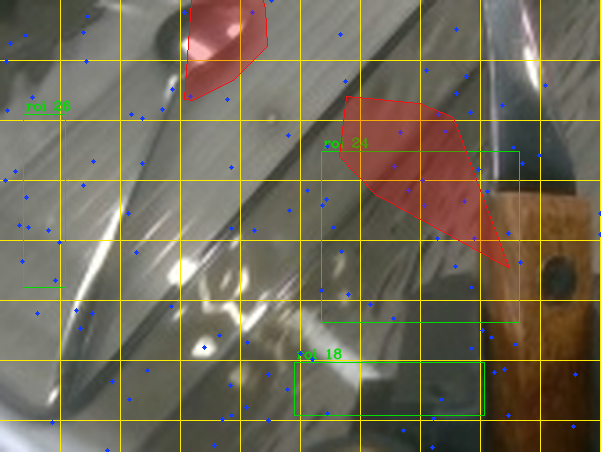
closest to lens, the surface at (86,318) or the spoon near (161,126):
The surface at (86,318)
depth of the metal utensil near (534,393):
7.9 cm
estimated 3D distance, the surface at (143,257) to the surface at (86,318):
2.7 cm
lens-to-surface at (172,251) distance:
28.3 cm
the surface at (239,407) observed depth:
21.8 cm
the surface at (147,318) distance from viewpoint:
17.6 cm
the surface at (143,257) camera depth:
28.4 cm
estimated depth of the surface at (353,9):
33.2 cm
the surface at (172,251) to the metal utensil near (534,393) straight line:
21.4 cm
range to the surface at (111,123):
32.6 cm
